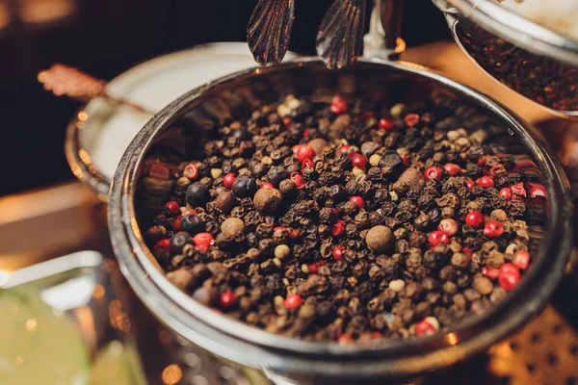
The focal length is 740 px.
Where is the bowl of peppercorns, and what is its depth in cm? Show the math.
Position in the image: (340, 220)
Edge pixels: (109, 213), (567, 228)
Apparent size = √((567 - 109)² + (228 - 213)²) = 458 px
Real size ≈ 12.6 cm
Depth = focal length × real size / apparent size = 740 × 12.6 / 458 = 20.4 cm
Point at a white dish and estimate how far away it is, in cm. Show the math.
Position in the image: (147, 92)
Edge pixels: (68, 160), (244, 42)
Apparent size = √((244 - 68)² + (160 - 42)²) = 212 px
Real size ≈ 8.2 cm
Depth = focal length × real size / apparent size = 740 × 8.2 / 212 = 28.6 cm
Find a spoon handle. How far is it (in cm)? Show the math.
Position in the image: (80, 87)
Edge pixels: (39, 73), (154, 112)
Apparent size = √((154 - 39)² + (112 - 73)²) = 121 px
Real size ≈ 4.6 cm
Depth = focal length × real size / apparent size = 740 × 4.6 / 121 = 28.1 cm
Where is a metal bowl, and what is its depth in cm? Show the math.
Position in the image: (309, 352)
Edge pixels: (109, 206), (567, 252)
Apparent size = √((567 - 109)² + (252 - 206)²) = 460 px
Real size ≈ 11.3 cm
Depth = focal length × real size / apparent size = 740 × 11.3 / 460 = 18.2 cm
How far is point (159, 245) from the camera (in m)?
0.201
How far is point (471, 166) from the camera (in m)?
0.219
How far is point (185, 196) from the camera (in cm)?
21.7
